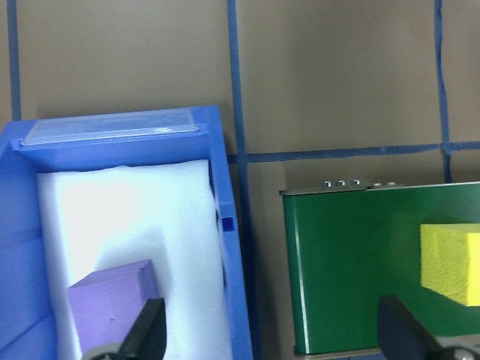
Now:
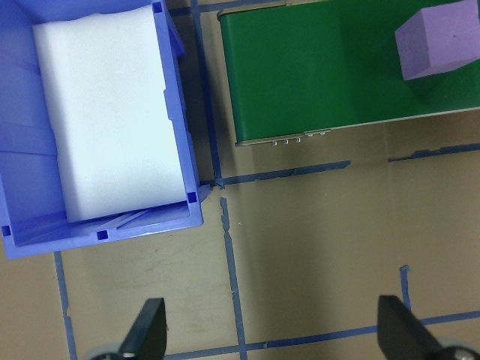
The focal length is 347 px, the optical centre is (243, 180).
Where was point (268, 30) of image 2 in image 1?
[343, 219]
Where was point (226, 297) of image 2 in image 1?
out of view
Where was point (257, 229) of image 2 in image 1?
out of view
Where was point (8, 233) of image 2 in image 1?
out of view
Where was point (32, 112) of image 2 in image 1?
[26, 299]
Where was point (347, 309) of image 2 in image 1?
out of view
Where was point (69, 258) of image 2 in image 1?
out of view
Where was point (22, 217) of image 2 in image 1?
out of view
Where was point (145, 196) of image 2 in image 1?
out of view
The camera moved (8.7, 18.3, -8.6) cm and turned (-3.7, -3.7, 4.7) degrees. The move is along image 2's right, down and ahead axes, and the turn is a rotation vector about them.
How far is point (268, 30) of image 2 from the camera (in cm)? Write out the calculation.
In image 1: (343, 219)
Lens distortion: small
Without the rotation = (343, 219) rotated by (3.7, 3.7, -4.7) degrees = (369, 188)
Disparity in y = 188 − 30 = 158 px
Pixels from centre = 188 − 180 = 8 px
Depth = (focal length × move down − pixels from centre × move ahead) / disparity = (347 × 18.3 − 8 × (-8.6)) / 158 = (6350.1 − (-68.8)) / 158 = 6418.9 / 158 = 40.6 cm
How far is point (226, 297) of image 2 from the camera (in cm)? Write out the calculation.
In image 1: out of view, so can't triangulate
Estimated depth ≈ 49.3 cm
